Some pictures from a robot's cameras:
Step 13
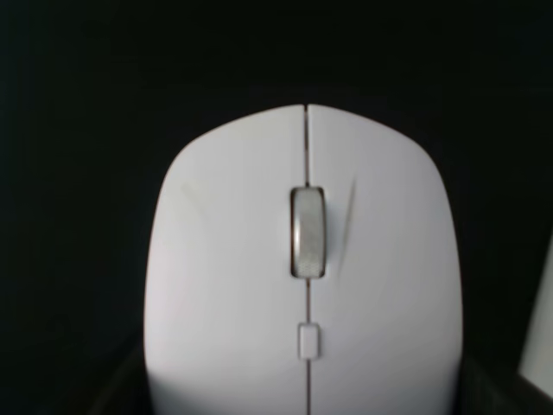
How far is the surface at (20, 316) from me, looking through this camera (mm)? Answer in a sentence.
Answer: The z-distance from the camera to the surface at (20, 316) is 198 mm.
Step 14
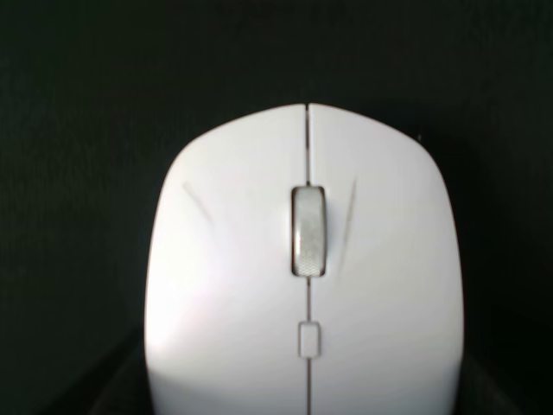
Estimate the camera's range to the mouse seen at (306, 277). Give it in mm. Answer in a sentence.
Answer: The mouse seen at (306, 277) appears at a camera distance of 90 mm.
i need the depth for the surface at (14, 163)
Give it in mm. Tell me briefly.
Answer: The surface at (14, 163) sits 127 mm from the camera.
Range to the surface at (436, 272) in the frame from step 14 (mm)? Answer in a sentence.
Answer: From the look of it, the surface at (436, 272) in the frame from step 14 is 92 mm from the camera.
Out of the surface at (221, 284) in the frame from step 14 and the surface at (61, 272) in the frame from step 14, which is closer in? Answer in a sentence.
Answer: Of the surface at (221, 284) in the frame from step 14 and the surface at (61, 272) in the frame from step 14, the lower depth value goes to the surface at (221, 284) in the frame from step 14.
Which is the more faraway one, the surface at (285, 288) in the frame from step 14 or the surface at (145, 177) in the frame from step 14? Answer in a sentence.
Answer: Of the two, the surface at (285, 288) in the frame from step 14 and the surface at (145, 177) in the frame from step 14, the farther is the surface at (145, 177) in the frame from step 14.
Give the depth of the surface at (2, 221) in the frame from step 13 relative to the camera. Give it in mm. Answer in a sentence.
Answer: The camera sees the surface at (2, 221) in the frame from step 13 at a depth of 193 mm.
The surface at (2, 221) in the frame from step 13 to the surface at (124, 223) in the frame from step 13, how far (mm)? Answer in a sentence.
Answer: A string stretched from the surface at (2, 221) in the frame from step 13 to the surface at (124, 223) in the frame from step 13 would measure 44 mm.
